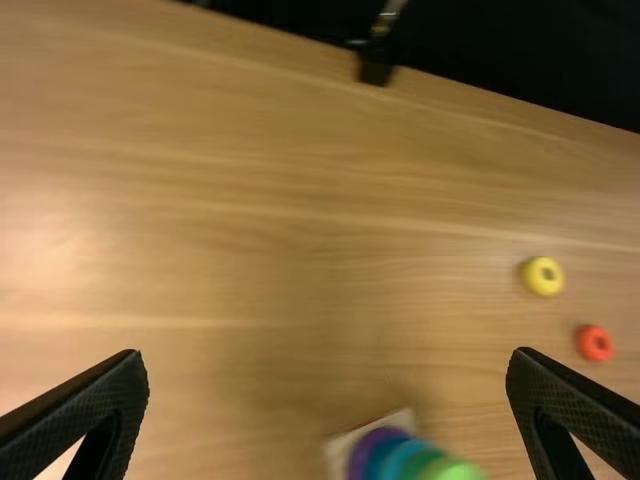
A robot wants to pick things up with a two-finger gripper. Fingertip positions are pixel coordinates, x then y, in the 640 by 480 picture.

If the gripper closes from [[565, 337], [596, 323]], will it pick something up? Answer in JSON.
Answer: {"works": false, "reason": "slips"}

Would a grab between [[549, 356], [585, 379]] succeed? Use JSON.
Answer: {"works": false, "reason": "misses"}

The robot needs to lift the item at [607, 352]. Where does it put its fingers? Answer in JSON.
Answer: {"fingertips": [[579, 318], [595, 370]]}

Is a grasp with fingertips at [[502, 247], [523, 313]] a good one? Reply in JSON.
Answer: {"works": false, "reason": "misses"}

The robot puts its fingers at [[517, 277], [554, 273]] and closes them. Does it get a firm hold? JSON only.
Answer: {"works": true}

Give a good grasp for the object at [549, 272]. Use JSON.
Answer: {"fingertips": [[526, 252], [548, 304]]}

